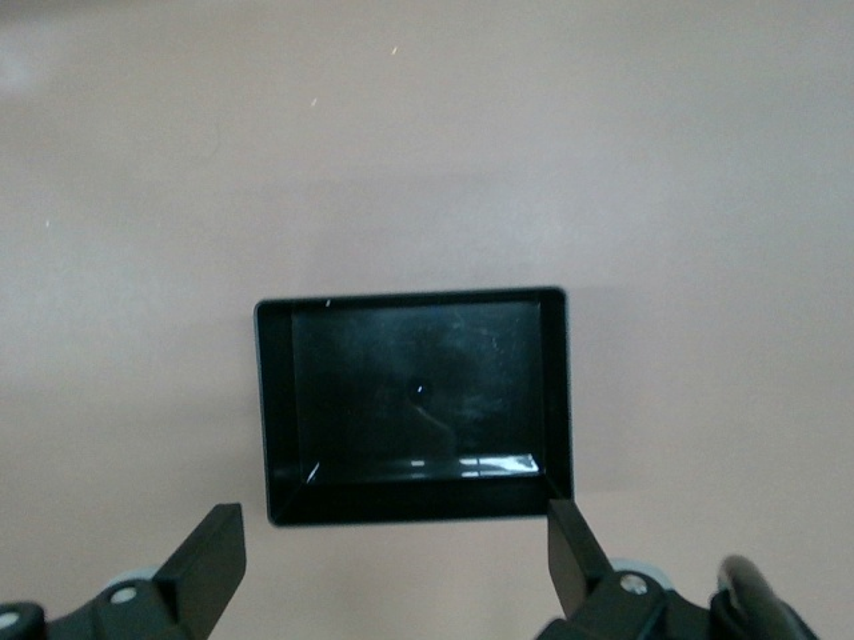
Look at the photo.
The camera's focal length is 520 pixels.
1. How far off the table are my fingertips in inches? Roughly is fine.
about 18 inches
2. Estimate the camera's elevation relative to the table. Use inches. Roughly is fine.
about 25 inches
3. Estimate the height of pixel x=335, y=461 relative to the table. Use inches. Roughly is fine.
about 0 inches
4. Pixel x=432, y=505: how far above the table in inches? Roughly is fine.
about 3 inches
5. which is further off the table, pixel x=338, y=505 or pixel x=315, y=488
pixel x=338, y=505
